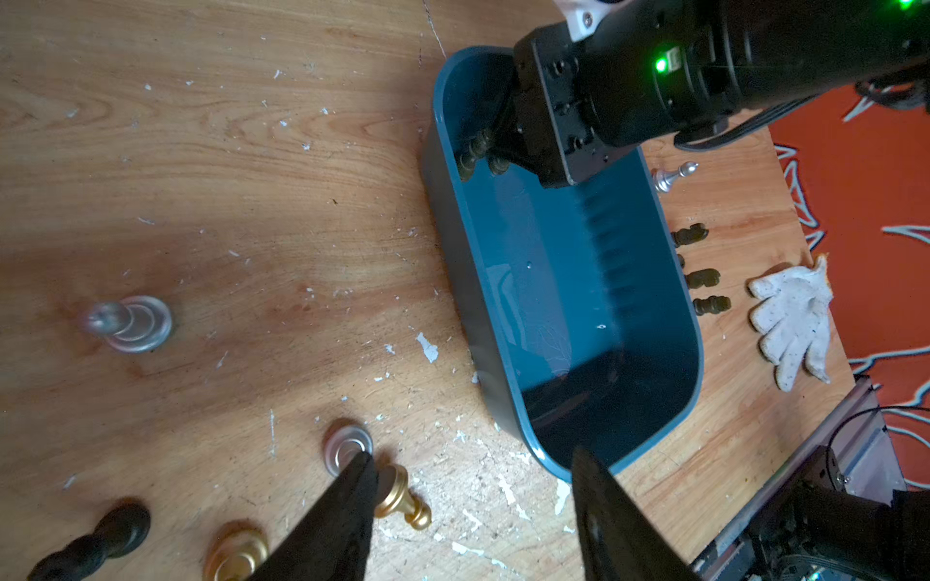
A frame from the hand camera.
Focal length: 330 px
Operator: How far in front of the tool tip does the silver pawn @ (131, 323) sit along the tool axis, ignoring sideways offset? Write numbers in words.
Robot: Five centimetres.
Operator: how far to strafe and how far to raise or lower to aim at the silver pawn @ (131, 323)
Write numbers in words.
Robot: Fourteen centimetres left; one centimetre up.
